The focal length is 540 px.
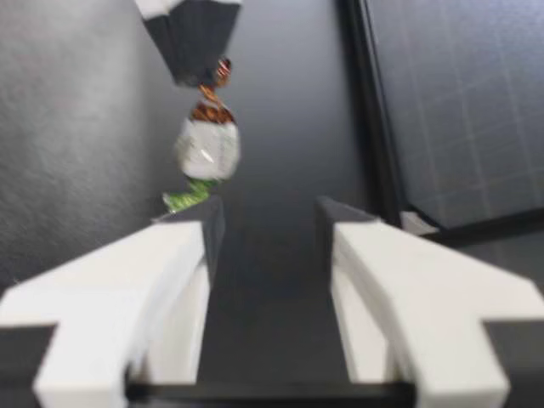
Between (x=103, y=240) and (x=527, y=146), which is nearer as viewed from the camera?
(x=103, y=240)

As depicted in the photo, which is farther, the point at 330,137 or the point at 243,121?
the point at 330,137

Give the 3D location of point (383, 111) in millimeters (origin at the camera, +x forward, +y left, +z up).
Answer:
(664, -140, 123)

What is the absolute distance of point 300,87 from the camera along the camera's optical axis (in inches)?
24.29

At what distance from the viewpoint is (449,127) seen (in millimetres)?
666

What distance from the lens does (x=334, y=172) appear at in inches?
24.61

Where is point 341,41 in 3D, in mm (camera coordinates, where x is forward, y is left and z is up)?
(669, -89, 211)

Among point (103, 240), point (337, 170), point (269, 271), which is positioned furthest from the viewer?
point (337, 170)

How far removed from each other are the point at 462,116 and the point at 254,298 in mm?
352

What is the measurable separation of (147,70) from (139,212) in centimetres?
13.5

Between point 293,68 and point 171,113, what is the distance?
180mm

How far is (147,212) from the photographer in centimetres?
45.5

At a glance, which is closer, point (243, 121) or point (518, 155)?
point (243, 121)

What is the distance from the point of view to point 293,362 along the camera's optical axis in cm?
52.3

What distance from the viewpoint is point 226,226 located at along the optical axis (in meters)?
0.507

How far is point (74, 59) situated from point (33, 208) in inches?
5.29

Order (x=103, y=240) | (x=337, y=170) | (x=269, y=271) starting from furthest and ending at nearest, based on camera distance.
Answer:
(x=337, y=170), (x=269, y=271), (x=103, y=240)

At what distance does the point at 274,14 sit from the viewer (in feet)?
1.990

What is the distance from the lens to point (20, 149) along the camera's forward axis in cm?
39.5

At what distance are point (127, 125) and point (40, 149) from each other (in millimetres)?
82

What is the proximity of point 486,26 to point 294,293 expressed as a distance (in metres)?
0.395

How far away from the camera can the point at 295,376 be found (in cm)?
52.1

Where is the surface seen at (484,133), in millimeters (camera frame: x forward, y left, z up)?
(649, -258, 94)
